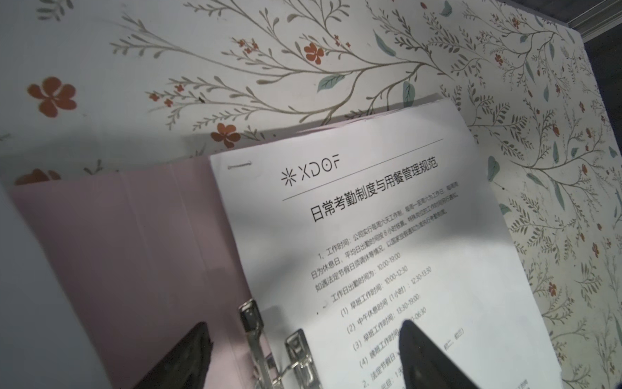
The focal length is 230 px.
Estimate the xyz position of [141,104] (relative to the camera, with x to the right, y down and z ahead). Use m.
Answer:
(-0.086, -0.042, 0.117)

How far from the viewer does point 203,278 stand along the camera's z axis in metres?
0.114

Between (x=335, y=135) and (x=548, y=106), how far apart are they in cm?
35.4

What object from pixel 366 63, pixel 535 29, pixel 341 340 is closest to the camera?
pixel 341 340

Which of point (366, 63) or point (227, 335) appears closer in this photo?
point (227, 335)

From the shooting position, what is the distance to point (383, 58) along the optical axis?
0.664 feet

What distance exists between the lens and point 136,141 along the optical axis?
113 millimetres

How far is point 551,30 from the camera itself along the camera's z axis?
0.384 m

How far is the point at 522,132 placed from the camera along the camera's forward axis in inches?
11.19

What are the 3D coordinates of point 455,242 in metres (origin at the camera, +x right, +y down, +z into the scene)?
(0.113, 0.035, 0.188)

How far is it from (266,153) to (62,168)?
91 mm

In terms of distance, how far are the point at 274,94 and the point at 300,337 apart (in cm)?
13.4

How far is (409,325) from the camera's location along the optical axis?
89mm

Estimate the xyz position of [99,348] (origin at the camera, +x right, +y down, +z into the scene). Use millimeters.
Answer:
(-87, 59, 92)

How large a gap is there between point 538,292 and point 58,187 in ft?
1.216

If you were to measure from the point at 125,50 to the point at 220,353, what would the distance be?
0.490 ft

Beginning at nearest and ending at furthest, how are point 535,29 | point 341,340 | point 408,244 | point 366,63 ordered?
point 341,340 < point 408,244 < point 366,63 < point 535,29

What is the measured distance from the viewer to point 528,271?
9.25 inches

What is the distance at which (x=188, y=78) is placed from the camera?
5.11 inches

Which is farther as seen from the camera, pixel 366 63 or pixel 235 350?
pixel 366 63

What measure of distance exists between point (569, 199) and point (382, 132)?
300mm

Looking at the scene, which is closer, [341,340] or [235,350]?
[235,350]

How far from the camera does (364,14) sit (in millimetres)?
203
